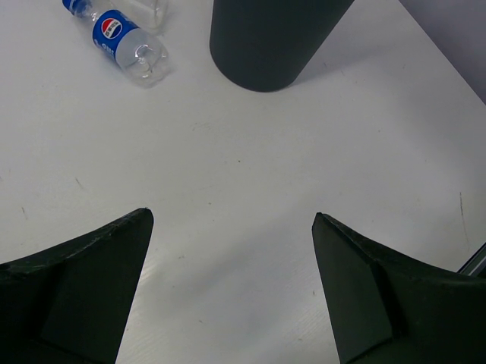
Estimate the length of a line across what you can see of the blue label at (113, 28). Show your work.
Real size ≈ 5.2 cm
Edges: (100, 47), (124, 15)
Apparent size = √((124 - 100)² + (47 - 15)²) = 40 px
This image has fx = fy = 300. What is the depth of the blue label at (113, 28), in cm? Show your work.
Depth = focal length × real size / apparent size = 300 × 5.2 / 40 = 39.0 cm
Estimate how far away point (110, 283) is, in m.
0.106
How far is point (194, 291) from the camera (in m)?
0.351
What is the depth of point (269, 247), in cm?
39.1
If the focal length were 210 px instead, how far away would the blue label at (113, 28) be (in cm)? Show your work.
Depth = focal length × real size / apparent size = 210 × 5.2 / 40 = 27.3 cm
